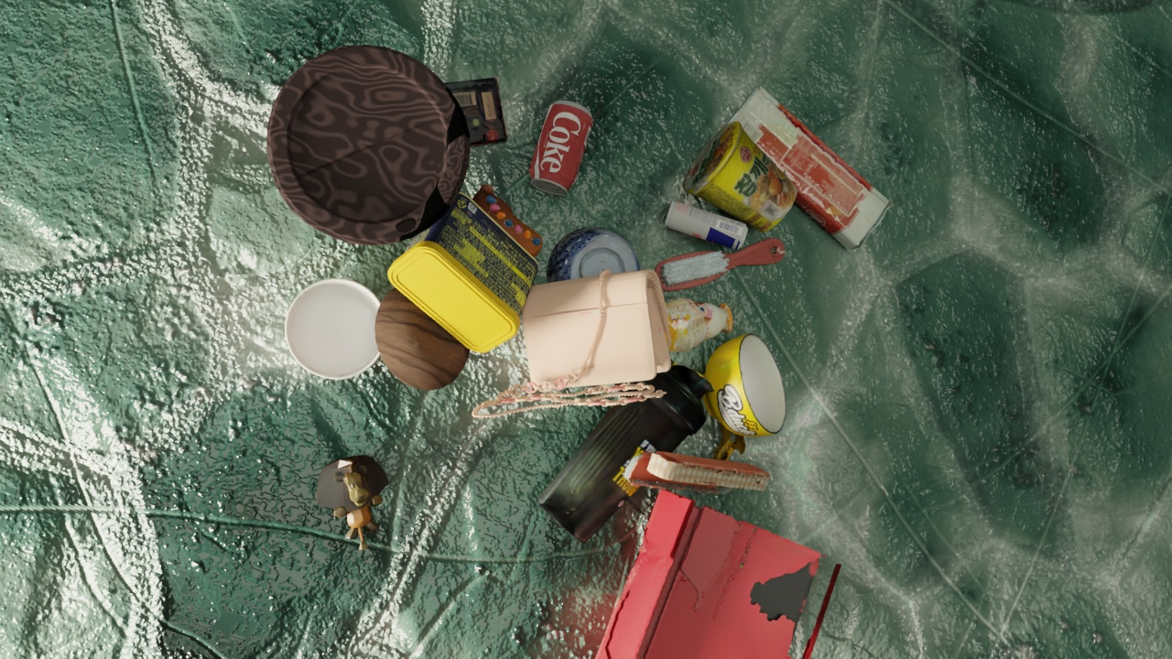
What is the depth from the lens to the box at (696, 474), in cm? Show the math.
Opposite edges: (627, 465), (767, 483)
Actual size parallel to the image plane: about 15.3 cm
Apparent size = sqrt((767 - 627)^2 + (483 - 465)^2) = 141 px
Focal length: about 840 px
Depth = focal length * actual size / apparent size = 840 * 15.3 / 141 = 91.1 cm
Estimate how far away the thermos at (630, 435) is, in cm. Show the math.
Opposite edges: (553, 519), (699, 373)
Actual size parallel to the image plane: about 22.8 cm
Apparent size = sqrt((699 - 553)^2 + (519 - 373)^2) = 206 px
Depth = focal length * actual size / apparent size = 840 * 22.8 / 206 = 93.0 cm
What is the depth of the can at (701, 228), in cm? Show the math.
Opposite edges: (667, 212), (745, 238)
Actual size parallel to the image plane: about 9.7 cm
Apparent size = sqrt((745 - 667)^2 + (238 - 212)^2) = 82 px
Depth = focal length * actual size / apparent size = 840 * 9.7 / 82 = 99.4 cm
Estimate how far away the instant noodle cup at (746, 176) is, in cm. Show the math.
Opposite edges: (704, 147), (779, 222)
Actual size parallel to the image plane: about 12.4 cm
Apparent size = sqrt((779 - 704)^2 + (222 - 147)^2) = 106 px
Depth = focal length * actual size / apparent size = 840 * 12.4 / 106 = 98.3 cm
